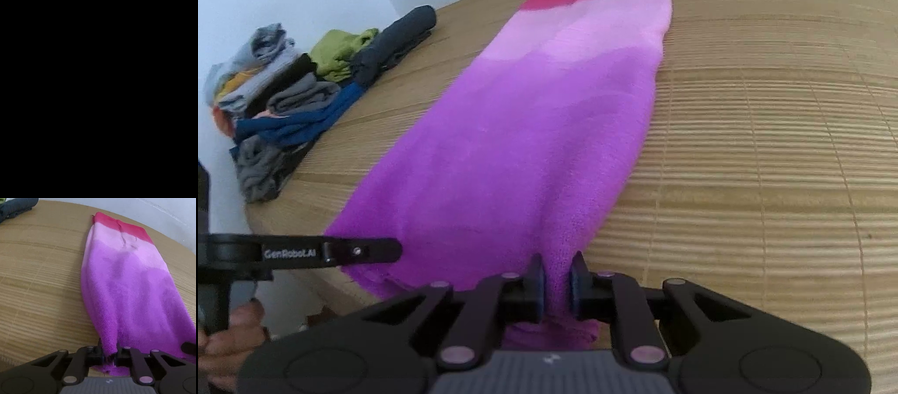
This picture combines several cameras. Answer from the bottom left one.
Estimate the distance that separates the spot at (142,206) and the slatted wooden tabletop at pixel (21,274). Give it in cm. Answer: ~77.1 cm
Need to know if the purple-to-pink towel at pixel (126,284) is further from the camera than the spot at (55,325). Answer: yes
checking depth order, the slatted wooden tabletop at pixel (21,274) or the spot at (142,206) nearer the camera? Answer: the slatted wooden tabletop at pixel (21,274)
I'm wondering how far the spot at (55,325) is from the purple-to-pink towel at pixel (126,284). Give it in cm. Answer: ~14.4 cm
